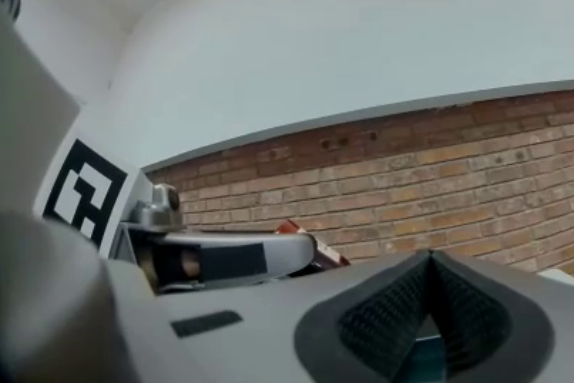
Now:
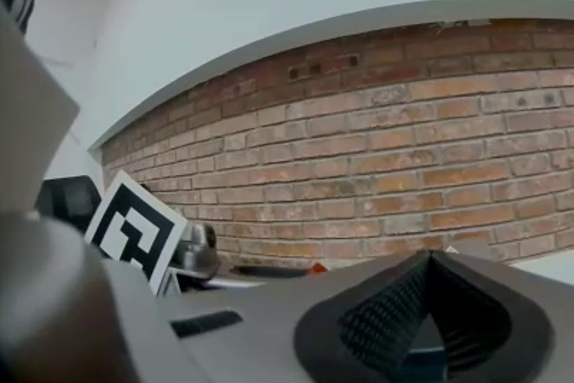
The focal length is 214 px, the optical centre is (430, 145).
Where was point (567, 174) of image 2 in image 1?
[540, 210]
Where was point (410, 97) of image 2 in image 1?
[418, 162]
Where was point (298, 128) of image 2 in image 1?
[330, 187]
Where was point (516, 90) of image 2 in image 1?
[494, 151]
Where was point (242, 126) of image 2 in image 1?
[279, 184]
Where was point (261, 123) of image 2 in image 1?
[297, 182]
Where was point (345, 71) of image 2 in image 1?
[367, 144]
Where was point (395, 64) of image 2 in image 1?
[405, 138]
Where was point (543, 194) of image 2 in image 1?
[522, 227]
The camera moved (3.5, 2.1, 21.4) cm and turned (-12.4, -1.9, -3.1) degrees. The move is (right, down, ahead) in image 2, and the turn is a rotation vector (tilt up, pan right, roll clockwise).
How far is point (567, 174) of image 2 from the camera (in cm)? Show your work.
In image 1: (540, 210)
Lens distortion: too large to triangulate
Depth by eye ≈ 55.7 cm
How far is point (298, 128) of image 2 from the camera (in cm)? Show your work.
In image 1: (330, 187)
Lens distortion: too large to triangulate
Depth by eye ≈ 57.0 cm
